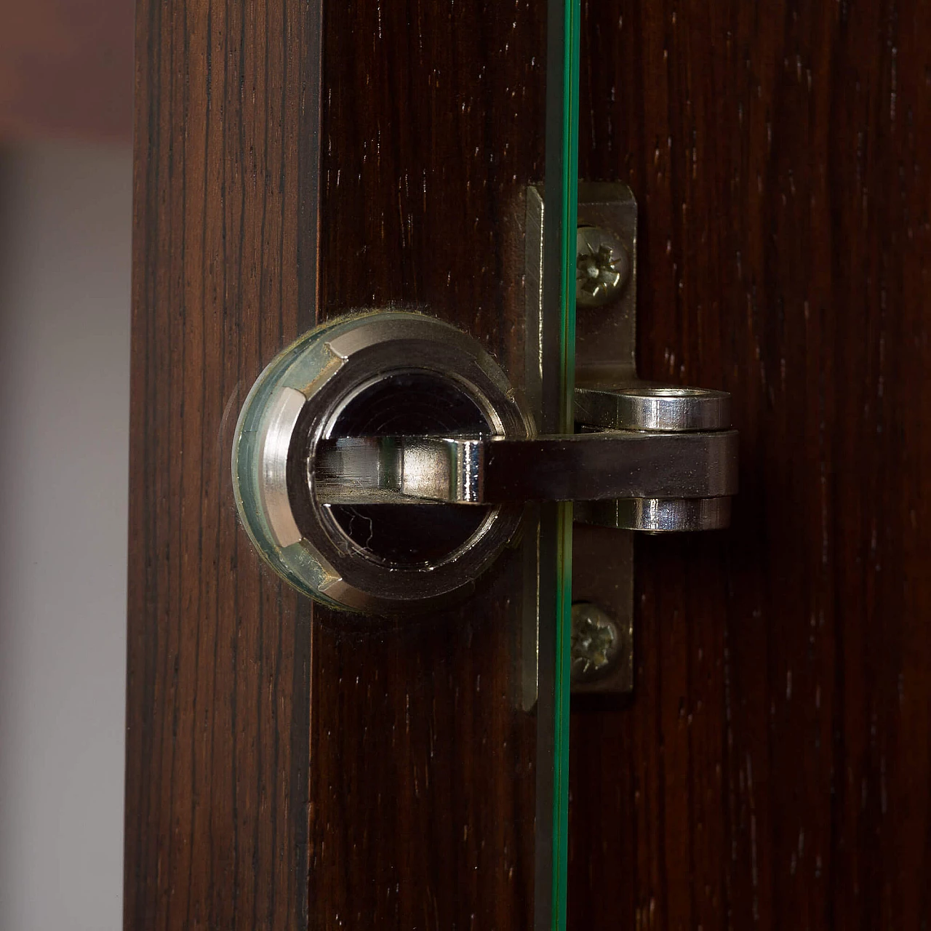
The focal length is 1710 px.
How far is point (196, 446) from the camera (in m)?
0.178
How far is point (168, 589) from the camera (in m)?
0.183
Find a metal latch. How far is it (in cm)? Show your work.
Position in the image: (464, 442)
Opposite edges: (236, 498), (724, 394)
Span in pixels = √((724 - 236)² + (498 - 394)²) = 499 px
Actual span ≈ 4.8 cm
Distance from the camera = focal length × actual span / span in pixels = 1710 × 4.8 / 499 = 16.4 cm
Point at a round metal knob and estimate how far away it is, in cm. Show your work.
Position in the image: (369, 403)
Opposite edges: (348, 607), (392, 311)
Span in pixels = √((392 - 348)² + (607 - 311)²) = 299 px
Actual span ≈ 2.9 cm
Distance from the camera = focal length × actual span / span in pixels = 1710 × 2.9 / 299 = 16.6 cm
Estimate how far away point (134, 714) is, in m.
0.189
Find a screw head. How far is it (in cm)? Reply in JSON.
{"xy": [593, 642], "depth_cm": 20.4}
